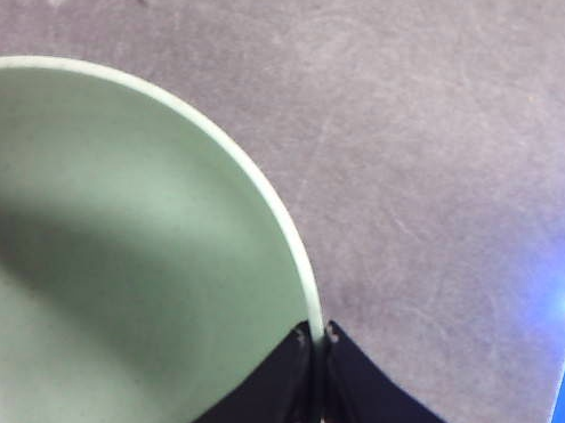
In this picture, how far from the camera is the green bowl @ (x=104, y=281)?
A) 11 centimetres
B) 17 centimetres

B)

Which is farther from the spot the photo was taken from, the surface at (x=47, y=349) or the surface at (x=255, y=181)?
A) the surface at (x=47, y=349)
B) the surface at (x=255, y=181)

A)

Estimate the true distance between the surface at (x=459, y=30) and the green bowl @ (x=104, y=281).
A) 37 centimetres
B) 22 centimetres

B)

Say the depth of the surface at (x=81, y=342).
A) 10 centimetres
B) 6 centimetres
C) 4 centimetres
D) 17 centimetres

D)

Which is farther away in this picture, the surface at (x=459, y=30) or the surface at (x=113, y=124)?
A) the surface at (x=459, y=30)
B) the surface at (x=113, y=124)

A)

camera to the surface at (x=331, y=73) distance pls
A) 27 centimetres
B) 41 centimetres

A)

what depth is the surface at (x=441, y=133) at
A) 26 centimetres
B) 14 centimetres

A)

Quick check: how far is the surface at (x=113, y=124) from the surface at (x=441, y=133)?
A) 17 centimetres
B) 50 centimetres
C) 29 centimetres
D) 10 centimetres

A)

